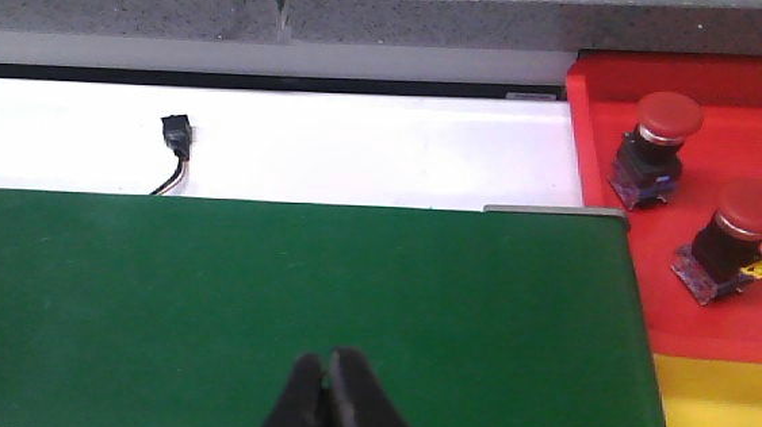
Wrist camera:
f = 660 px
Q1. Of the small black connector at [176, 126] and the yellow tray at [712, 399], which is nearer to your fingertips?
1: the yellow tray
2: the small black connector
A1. 1

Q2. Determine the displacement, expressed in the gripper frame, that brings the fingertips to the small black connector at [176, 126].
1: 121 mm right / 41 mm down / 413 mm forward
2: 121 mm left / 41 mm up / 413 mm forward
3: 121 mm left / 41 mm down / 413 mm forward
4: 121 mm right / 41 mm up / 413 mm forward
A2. 3

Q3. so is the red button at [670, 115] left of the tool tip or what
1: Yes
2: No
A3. 2

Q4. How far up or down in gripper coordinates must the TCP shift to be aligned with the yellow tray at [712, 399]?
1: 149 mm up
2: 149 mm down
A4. 2

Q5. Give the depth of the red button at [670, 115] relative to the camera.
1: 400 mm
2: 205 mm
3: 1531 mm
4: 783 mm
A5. 1

